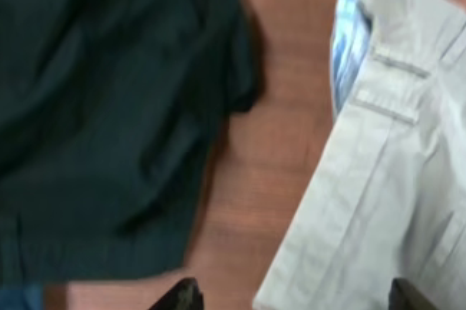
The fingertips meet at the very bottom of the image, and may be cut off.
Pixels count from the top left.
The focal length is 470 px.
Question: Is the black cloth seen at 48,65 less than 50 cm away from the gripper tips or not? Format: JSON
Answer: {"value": true}

